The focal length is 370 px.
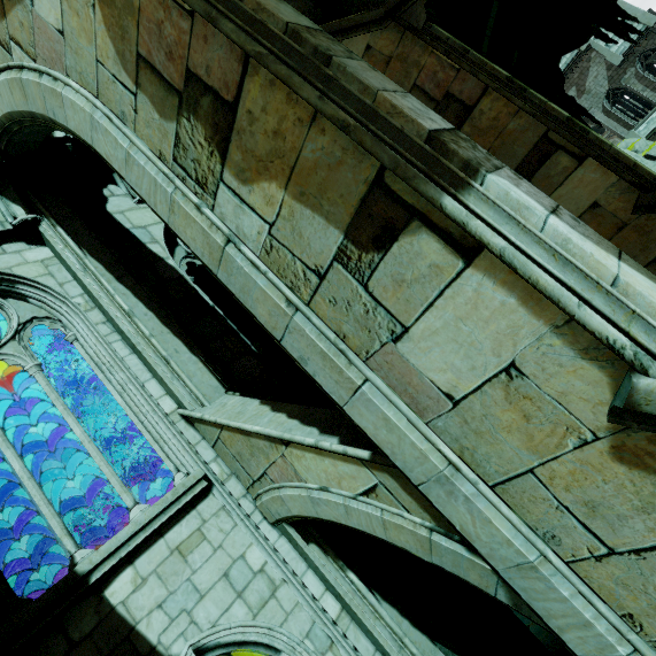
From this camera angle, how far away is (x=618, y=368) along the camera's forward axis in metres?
2.02

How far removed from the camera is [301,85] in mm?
2326

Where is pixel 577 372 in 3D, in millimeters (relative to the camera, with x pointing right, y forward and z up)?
(1419, 2155, -252)

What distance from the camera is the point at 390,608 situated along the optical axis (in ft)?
17.6

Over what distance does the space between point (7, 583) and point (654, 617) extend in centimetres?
647

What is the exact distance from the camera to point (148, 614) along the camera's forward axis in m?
4.67

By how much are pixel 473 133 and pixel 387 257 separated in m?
5.99

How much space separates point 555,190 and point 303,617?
806cm

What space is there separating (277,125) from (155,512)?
518 centimetres

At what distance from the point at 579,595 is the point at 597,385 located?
5.74 ft

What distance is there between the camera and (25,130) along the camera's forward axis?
561 cm

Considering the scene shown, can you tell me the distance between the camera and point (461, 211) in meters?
2.09

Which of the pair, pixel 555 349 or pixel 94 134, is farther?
pixel 94 134

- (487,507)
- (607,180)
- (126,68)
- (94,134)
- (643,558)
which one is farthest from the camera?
(607,180)

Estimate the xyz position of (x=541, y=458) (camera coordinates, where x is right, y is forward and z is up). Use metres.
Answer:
(1.42, 2.52, -0.87)

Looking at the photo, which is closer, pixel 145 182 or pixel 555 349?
pixel 555 349

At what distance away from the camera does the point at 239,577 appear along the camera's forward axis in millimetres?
5304

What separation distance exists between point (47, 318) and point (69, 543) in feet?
12.6

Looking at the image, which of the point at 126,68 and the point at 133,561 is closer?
the point at 126,68

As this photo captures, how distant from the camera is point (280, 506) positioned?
17.2 feet

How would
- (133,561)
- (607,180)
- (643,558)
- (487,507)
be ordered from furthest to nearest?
1. (607,180)
2. (133,561)
3. (487,507)
4. (643,558)

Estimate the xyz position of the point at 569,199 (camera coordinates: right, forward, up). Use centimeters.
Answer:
(427, 661, 229)

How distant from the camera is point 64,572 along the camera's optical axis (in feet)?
26.4
